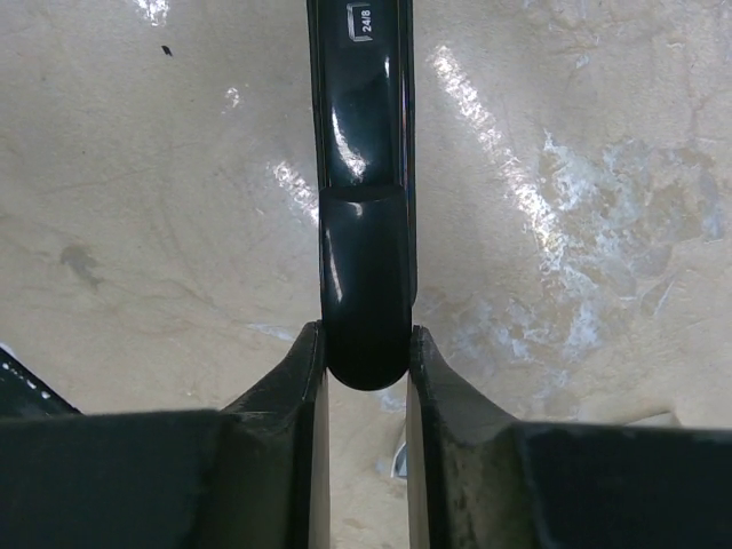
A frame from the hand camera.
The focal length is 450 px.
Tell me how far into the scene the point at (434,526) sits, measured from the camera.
0.075 m

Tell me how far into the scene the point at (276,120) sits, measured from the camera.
0.179 m

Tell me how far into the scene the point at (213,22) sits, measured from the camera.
0.166 m

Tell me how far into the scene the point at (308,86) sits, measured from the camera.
0.174 m

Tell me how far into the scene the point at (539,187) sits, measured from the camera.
0.189 m

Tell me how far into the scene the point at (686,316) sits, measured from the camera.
0.212 m

